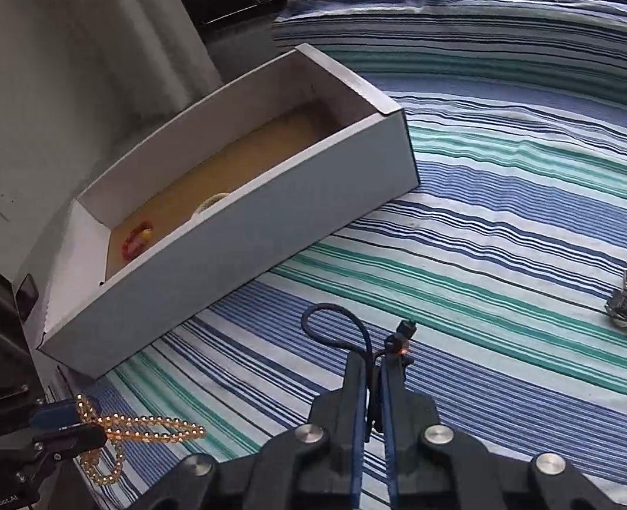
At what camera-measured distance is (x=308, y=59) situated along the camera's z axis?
0.450 meters

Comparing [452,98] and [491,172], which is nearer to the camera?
[491,172]

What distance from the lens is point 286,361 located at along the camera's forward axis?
300 mm

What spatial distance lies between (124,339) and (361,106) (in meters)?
0.358

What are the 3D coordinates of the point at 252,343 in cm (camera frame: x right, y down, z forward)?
(-5.8, 8.1, 32.5)

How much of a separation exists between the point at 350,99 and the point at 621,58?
14.36 inches

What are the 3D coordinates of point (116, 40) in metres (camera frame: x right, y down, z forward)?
(-0.514, -0.520, 0.682)

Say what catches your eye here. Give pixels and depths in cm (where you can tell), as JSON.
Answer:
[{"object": "green pendant necklace", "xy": [334, 324]}, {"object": "amber beads", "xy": [152, 427]}, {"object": "striped sheet", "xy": [553, 212], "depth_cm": 27.6}]

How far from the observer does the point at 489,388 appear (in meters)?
0.222

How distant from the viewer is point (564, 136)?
31.6cm

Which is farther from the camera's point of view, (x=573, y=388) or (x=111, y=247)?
(x=111, y=247)

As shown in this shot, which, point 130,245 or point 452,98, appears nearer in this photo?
point 452,98

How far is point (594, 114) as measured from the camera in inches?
12.58

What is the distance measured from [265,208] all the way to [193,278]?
10.2 centimetres

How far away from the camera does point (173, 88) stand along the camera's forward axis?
77.1 centimetres

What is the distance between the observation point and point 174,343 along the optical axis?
364mm

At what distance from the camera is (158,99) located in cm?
80.6

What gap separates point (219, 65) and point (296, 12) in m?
0.280
